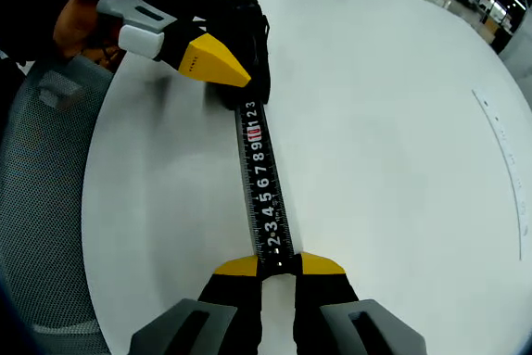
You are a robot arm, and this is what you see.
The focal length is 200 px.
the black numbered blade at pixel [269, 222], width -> about 0.022 metres
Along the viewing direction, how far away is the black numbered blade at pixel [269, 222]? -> about 0.114 metres
